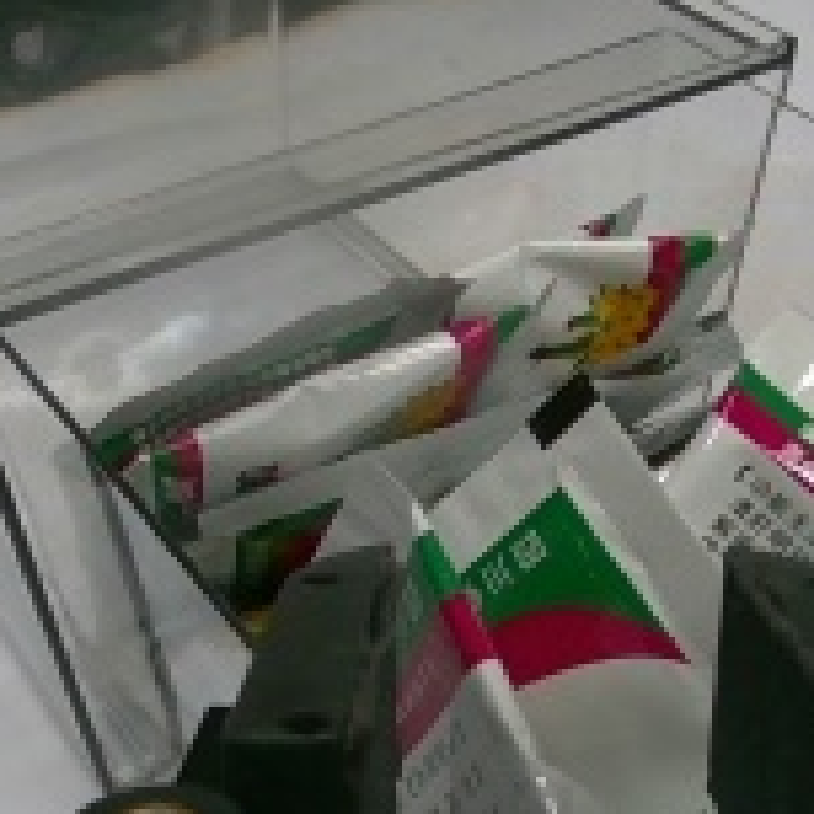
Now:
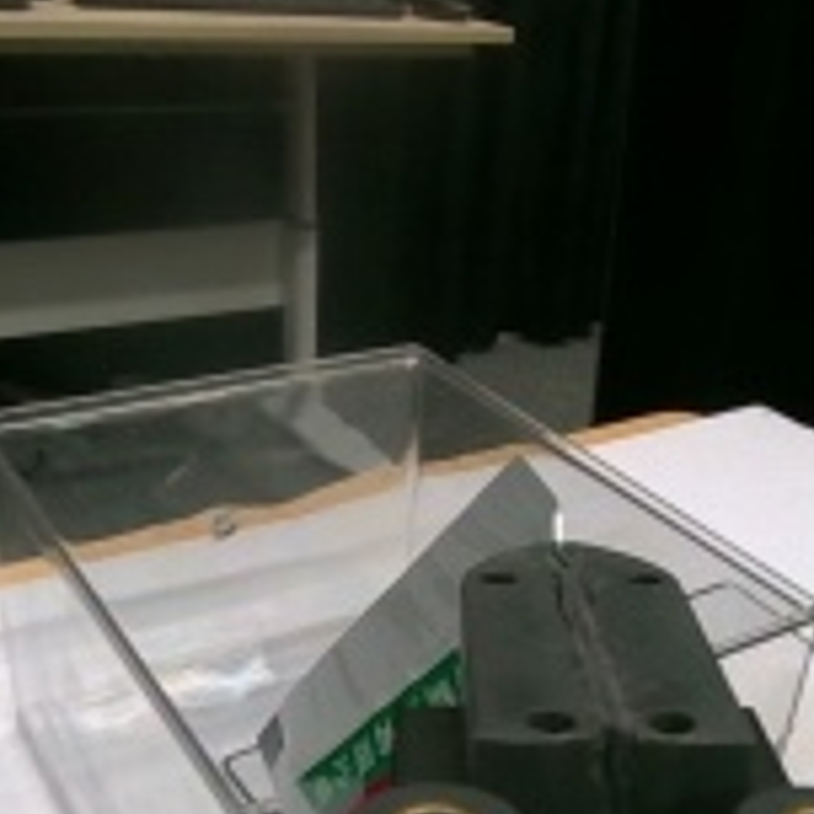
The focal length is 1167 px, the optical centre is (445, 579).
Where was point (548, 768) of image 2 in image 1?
on the gripper
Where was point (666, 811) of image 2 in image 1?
on the gripper
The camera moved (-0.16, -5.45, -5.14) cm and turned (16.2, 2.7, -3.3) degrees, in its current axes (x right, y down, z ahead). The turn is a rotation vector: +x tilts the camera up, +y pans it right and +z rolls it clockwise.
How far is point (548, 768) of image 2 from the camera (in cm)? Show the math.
Match in image 1: it moves with the camera, so can't triangulate
Depth by eye ≈ 8.2 cm
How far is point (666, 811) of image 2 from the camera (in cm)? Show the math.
Match in image 1: it moves with the camera, so can't triangulate
Depth by eye ≈ 8.2 cm
